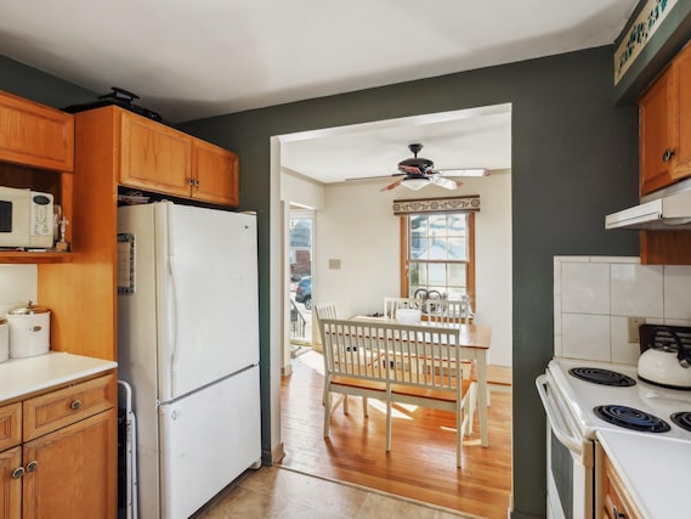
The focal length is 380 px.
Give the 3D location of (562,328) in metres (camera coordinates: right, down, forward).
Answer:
(1.05, 0.33, 1.85)

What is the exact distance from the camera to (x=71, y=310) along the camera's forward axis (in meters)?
1.86

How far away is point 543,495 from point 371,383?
47.3 inches

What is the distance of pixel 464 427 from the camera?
2.88 metres

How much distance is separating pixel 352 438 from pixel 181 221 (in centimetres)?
203

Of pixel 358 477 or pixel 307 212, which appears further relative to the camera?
pixel 307 212

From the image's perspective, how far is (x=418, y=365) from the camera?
2.61 metres

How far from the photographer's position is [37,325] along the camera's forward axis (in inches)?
71.6

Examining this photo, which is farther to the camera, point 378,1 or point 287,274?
point 287,274

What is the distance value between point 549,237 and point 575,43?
896 mm

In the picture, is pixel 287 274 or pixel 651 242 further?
pixel 287 274

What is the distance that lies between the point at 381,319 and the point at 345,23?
3.10 meters

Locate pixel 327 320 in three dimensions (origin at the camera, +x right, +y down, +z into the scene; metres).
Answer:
(-0.14, 0.44, 2.74)

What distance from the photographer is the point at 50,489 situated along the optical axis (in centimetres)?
147

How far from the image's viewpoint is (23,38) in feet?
5.44

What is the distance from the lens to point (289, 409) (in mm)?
3379

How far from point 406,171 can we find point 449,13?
1715 millimetres

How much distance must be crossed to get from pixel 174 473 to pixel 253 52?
2053mm

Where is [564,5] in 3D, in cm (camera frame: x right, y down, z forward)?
(86, -100, 150)

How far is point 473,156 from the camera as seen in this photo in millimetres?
3789

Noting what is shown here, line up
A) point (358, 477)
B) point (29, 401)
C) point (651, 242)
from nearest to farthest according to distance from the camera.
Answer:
point (29, 401)
point (651, 242)
point (358, 477)

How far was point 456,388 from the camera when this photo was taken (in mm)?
2482

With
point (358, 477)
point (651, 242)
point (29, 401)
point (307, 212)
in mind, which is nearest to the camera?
point (29, 401)
